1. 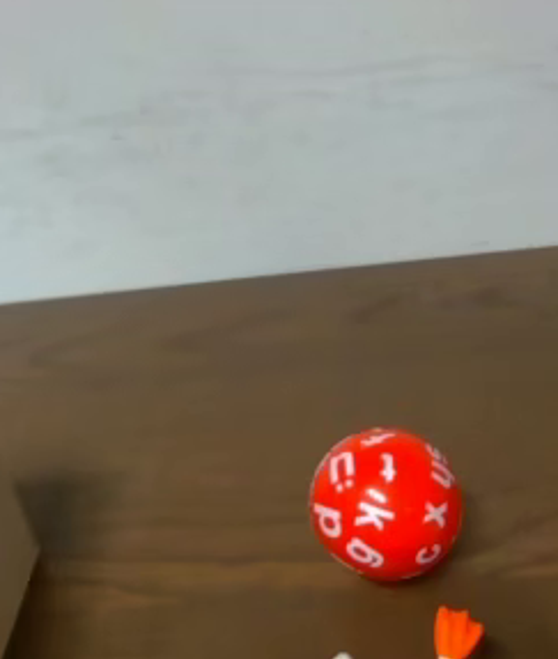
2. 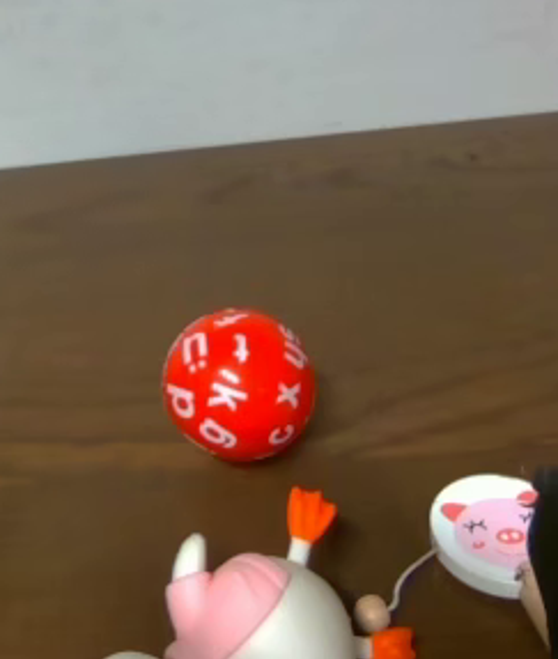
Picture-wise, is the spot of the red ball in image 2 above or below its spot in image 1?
Above.
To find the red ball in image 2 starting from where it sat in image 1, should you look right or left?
Left.
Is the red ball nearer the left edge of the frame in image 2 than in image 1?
Yes.
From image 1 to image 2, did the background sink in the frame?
No.
